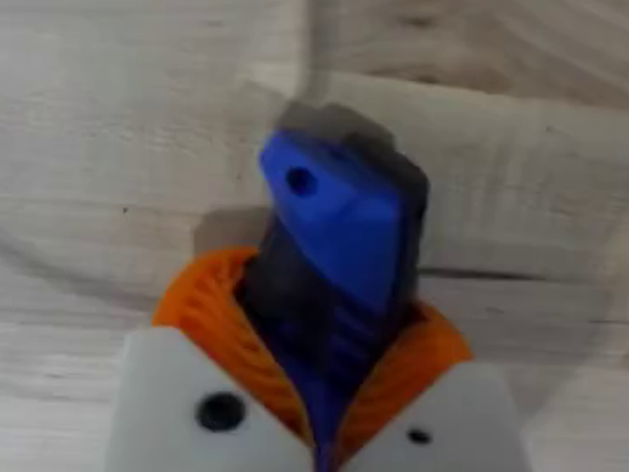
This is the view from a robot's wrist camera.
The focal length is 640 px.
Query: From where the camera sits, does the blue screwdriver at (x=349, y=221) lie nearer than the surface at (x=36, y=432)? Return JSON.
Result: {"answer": true}
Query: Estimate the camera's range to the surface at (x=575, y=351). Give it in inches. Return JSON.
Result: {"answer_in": 8.7}
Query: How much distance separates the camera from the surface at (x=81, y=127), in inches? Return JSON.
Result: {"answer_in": 6.8}
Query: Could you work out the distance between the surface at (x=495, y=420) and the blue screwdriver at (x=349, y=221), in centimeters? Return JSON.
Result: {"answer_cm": 5.9}
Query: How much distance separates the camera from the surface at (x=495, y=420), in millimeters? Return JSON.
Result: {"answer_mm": 150}
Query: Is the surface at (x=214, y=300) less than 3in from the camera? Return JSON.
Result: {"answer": false}
